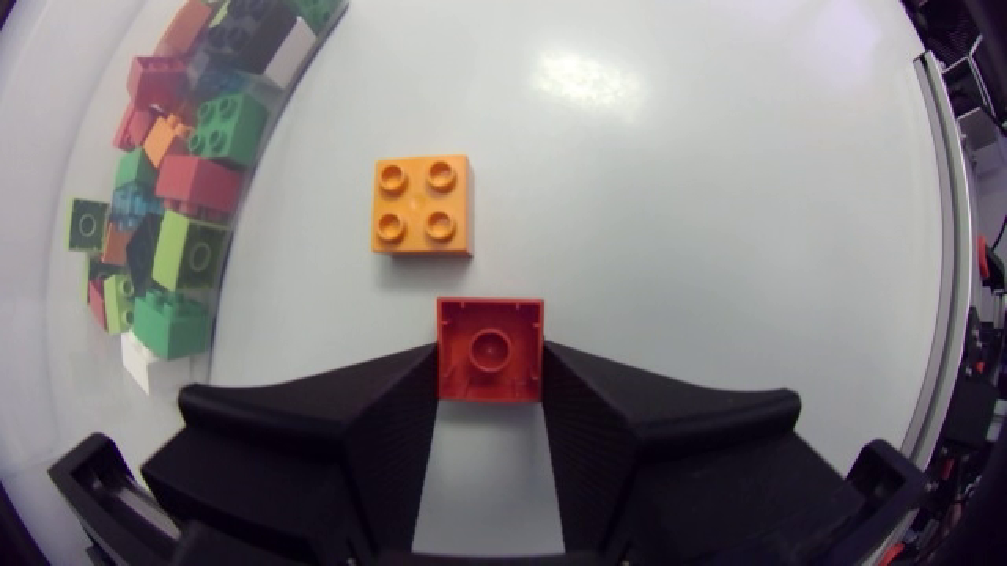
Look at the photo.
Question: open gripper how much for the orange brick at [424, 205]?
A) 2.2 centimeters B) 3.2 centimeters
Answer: B

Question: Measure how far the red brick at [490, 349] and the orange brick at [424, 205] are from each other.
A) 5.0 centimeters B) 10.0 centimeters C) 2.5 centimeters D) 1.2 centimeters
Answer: A

